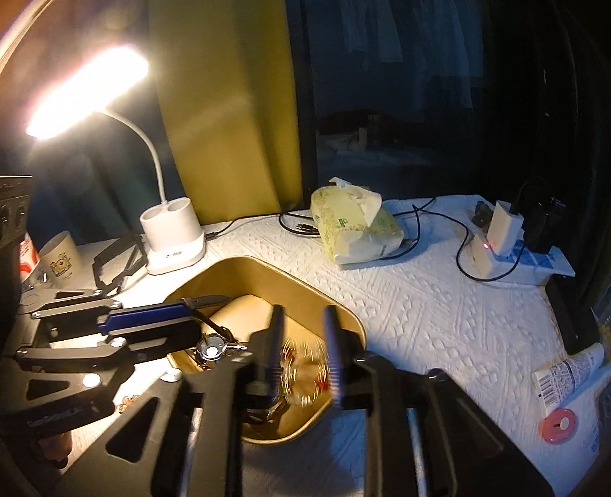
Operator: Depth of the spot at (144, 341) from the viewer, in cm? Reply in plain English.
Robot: That's 9.1 cm.
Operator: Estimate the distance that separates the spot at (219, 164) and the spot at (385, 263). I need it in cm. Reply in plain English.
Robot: It comes to 28.1 cm.
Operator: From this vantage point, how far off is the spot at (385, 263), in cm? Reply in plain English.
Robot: 27.6 cm.
